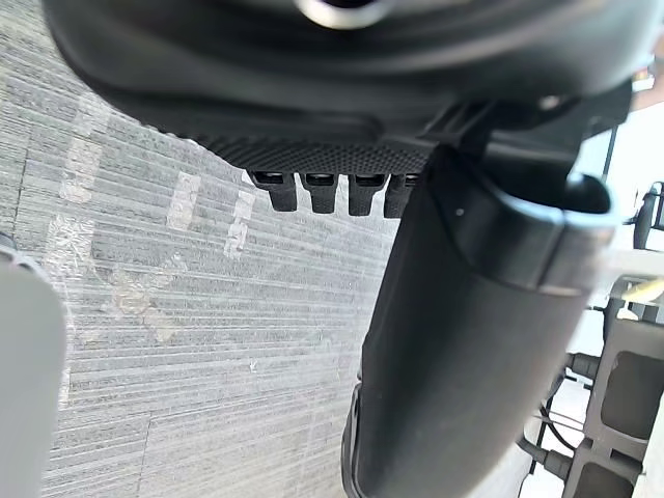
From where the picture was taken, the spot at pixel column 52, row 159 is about 16.9 inches away.
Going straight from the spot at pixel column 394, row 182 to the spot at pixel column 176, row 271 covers 23.6 inches.
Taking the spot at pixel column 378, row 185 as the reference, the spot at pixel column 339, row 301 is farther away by 31.3 inches.
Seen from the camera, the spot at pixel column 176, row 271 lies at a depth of 23.4 inches.
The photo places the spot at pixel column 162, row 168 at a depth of 21.3 inches.
